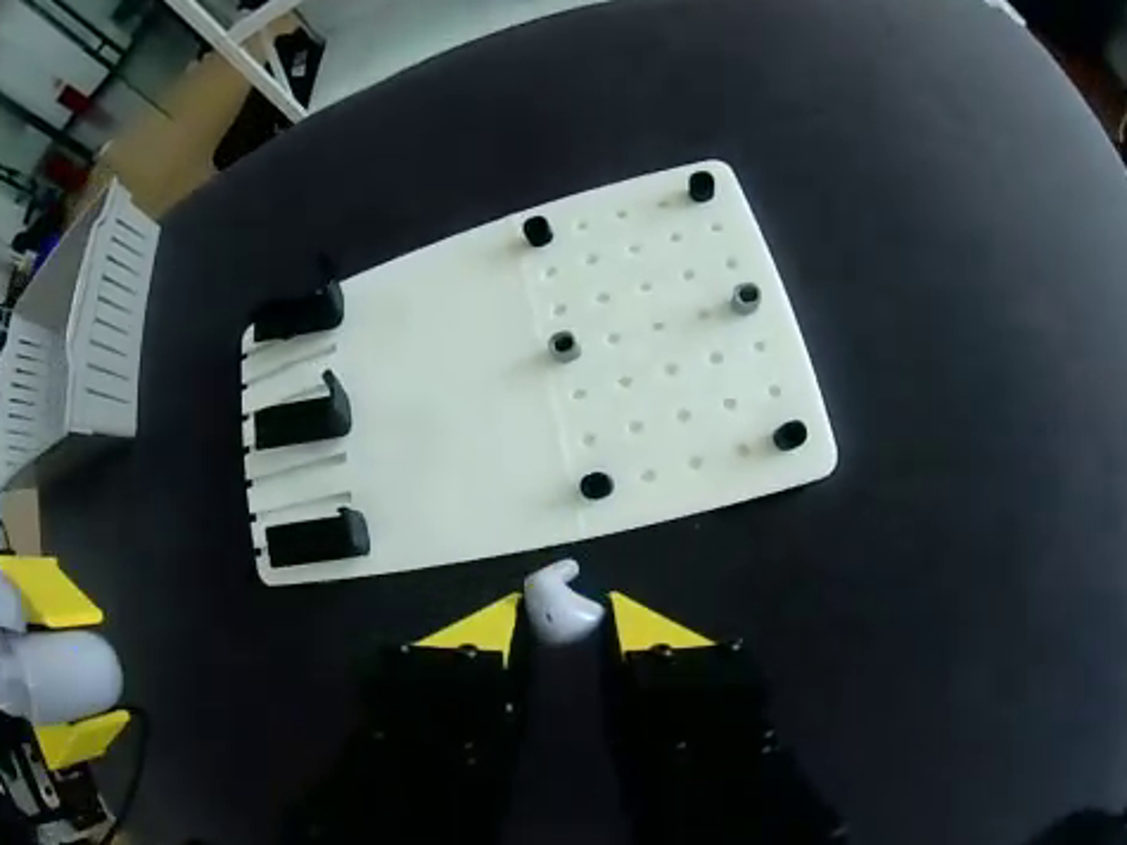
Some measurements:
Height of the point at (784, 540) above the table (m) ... 0.00
